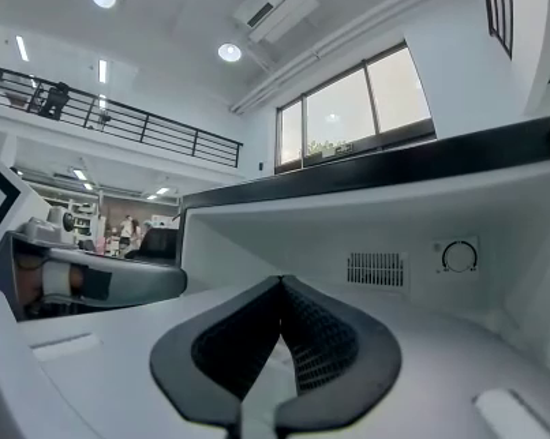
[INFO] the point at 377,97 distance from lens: 2.85 m
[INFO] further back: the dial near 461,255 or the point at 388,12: The point at 388,12
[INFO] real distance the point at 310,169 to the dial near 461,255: 0.24 m
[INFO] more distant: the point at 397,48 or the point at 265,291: The point at 397,48
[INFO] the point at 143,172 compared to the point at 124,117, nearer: The point at 124,117
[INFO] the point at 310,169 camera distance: 0.14 m
